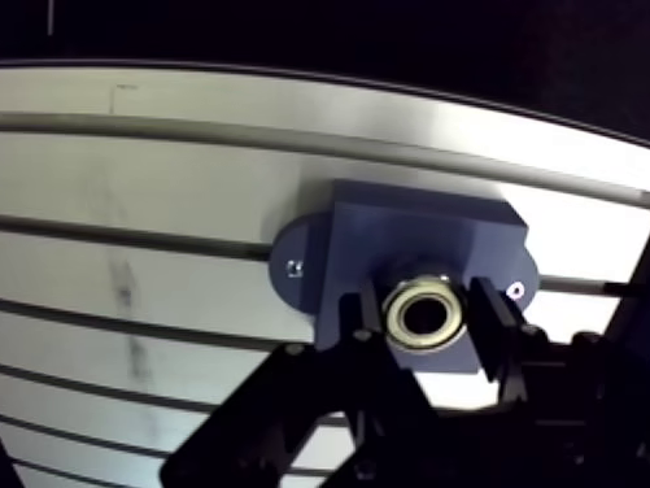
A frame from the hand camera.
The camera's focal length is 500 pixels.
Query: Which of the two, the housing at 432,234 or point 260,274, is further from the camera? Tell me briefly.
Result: Point 260,274 is the farther one.
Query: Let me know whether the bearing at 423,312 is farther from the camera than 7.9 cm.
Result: yes
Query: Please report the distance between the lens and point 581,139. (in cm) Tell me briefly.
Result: It's roughly 18.6 cm from the lens.
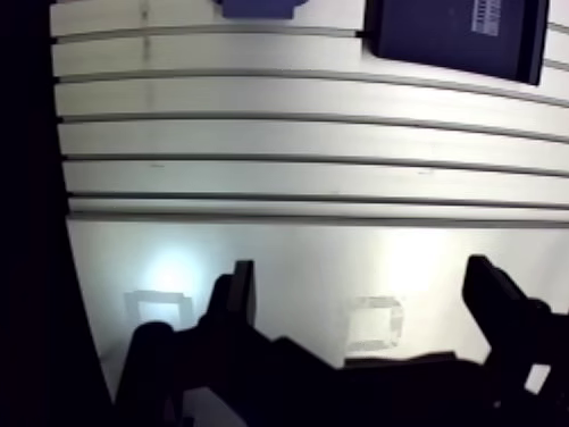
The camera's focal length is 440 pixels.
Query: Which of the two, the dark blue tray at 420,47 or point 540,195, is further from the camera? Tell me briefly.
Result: Point 540,195 is the farther one.
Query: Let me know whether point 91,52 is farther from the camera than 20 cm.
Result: yes
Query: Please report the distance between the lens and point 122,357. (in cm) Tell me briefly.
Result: It's roughly 61.9 cm from the lens.
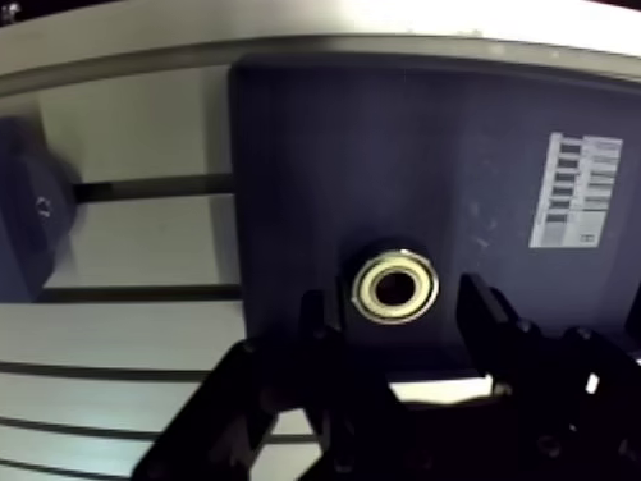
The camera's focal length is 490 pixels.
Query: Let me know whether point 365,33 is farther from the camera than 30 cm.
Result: no
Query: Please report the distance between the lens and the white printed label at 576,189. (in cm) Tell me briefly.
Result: It's roughly 18.2 cm from the lens.
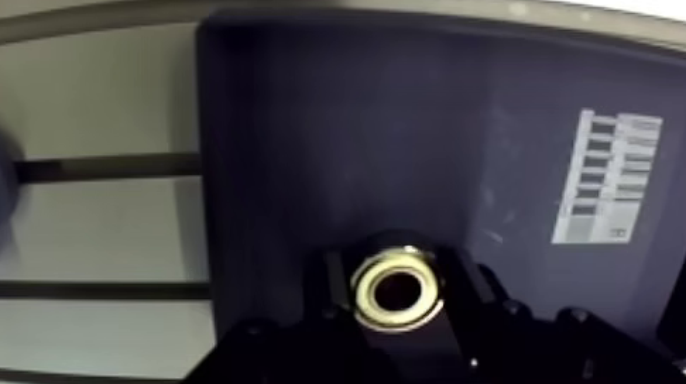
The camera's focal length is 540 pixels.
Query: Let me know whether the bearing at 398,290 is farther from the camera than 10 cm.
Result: yes
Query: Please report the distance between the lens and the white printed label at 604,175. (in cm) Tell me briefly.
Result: It's roughly 17.5 cm from the lens.
